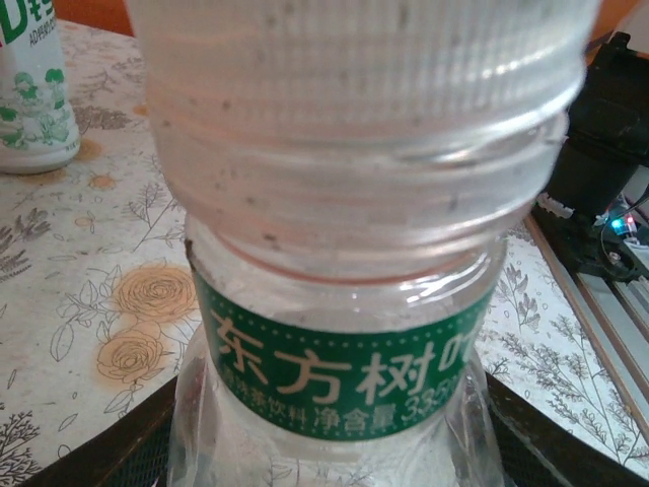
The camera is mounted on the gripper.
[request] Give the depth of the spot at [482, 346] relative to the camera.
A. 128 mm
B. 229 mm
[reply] B
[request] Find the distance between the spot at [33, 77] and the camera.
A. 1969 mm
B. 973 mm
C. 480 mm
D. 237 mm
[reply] D
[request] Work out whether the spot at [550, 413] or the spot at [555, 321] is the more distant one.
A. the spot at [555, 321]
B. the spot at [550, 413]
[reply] A
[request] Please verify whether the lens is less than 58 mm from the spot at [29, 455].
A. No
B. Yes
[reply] A
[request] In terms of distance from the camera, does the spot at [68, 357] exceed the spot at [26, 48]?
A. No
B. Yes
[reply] A
